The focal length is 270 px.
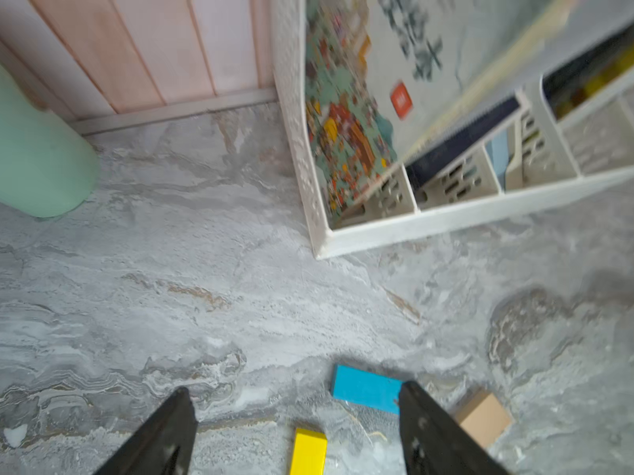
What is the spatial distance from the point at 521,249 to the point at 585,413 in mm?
169

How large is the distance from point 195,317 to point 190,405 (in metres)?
0.212

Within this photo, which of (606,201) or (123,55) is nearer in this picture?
(123,55)

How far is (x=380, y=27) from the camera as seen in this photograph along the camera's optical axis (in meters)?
0.198

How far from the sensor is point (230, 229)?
1.002 ft

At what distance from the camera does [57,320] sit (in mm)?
258

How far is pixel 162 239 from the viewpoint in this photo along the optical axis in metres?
0.293

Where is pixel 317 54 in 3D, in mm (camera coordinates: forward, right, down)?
(268, -1, -169)

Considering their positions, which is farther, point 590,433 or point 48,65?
point 590,433

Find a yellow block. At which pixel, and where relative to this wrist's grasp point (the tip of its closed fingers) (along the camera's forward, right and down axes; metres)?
(309, 449), offset (0.153, -0.001, 0.136)

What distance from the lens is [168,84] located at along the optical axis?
332 mm

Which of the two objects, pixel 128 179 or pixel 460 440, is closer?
pixel 460 440

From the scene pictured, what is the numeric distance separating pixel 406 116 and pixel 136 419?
1.151 ft

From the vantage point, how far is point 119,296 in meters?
0.272

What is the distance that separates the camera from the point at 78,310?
0.865ft

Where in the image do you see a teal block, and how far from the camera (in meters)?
(365, 388), 0.264 meters

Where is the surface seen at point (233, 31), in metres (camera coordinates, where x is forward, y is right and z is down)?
(0.300, -0.095, -0.219)

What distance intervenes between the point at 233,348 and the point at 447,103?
0.271 metres

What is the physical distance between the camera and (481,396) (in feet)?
0.934
